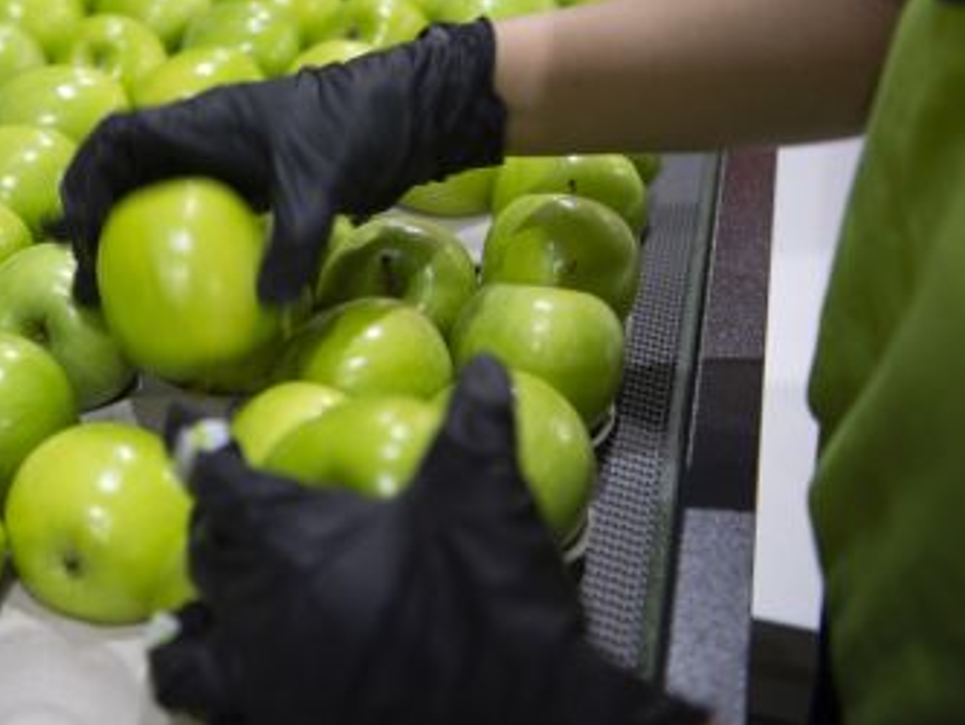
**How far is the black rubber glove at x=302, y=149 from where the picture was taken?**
Approximately 0.858 m.

